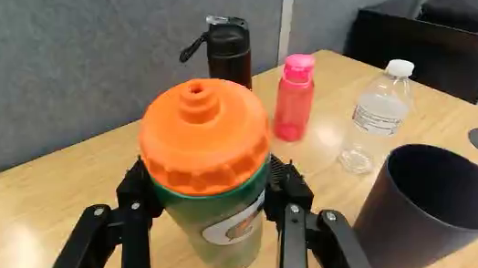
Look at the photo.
**Question:** Can you estimate how wide the pink bottle actually is? [cm]
**Answer:** ~6.1 cm.

**Question:** how big is the pink bottle lengthwise
[cm]
**Answer:** ~17.7 cm.

**Question:** How far into the scene is the orange cap, counting from the camera? [cm]
**Answer:** ~9.6 cm.

